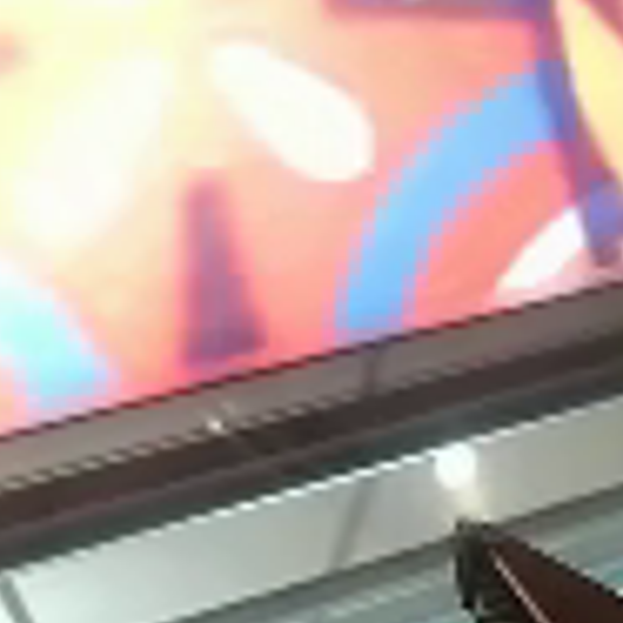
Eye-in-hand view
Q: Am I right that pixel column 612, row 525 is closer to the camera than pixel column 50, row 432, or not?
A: nope
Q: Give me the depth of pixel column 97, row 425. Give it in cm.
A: around 36.5 cm
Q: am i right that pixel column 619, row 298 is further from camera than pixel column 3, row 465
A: yep
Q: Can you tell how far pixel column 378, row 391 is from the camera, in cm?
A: around 39.4 cm
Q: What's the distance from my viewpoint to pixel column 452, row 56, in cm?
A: around 37.4 cm
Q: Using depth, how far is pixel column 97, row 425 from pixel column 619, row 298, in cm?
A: around 14.0 cm
